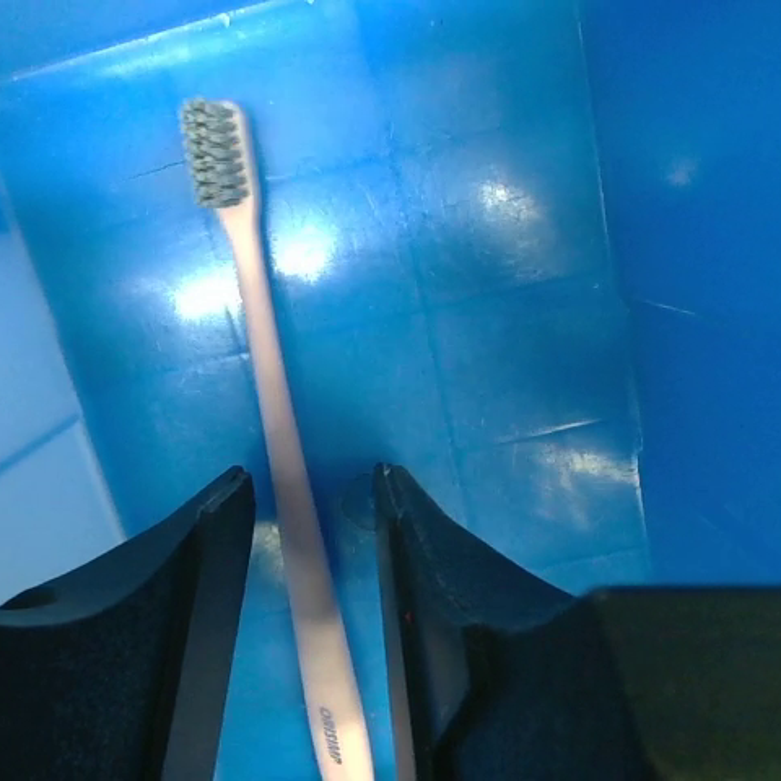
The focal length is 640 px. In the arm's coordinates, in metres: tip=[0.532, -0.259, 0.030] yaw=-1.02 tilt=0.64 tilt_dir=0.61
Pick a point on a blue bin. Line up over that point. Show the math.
Blue bin: pixel (562, 256)
Going straight down, the gripper lands at: (312, 478)
Offset right in the picture: about 0.053 m
Offset up in the picture: about 0.051 m
Picture right, in the arm's axes = (cos(yaw), sin(yaw)) = (cos(-1.02), sin(-1.02)) = (0.523, -0.852)
Picture up, in the arm's axes = (-sin(yaw), cos(yaw)) = (0.852, 0.523)
Move = offset right * picture right + offset up * picture up = 0.053 * (0.523, -0.852) + 0.051 * (0.852, 0.523) = (0.071, -0.018) m
Target = tip + move = (0.532, -0.259) + (0.071, -0.018) = (0.603, -0.277) m
Distance to move = sqrt(0.071^2 + (-0.018)^2) = 0.073 m
Lined up to begin with (within 0.02 m)? 0.073 >= 0.02, so no
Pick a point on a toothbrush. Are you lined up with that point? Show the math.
Toothbrush: pixel (215, 130)
Going straight down, the gripper lands at: (312, 478)
Offset right in the picture: about -0.018 m
Offset up in the picture: about 0.076 m
Picture right, in the arm's axes = (cos(yaw), sin(yaw)) = (cos(-1.02), sin(-1.02)) = (0.523, -0.852)
Picture up, in the arm's axes = (-sin(yaw), cos(yaw)) = (0.852, 0.523)
Move = offset right * picture right + offset up * picture up = -0.018 * (0.523, -0.852) + 0.076 * (0.852, 0.523) = (0.055, 0.055) m
Target = tip + move = (0.532, -0.259) + (0.055, 0.055) = (0.587, -0.204) m
Distance to move = sqrt(0.055^2 + 0.055^2) = 0.078 m
Lined up (within 0.02 m)? 0.078 >= 0.02, so no
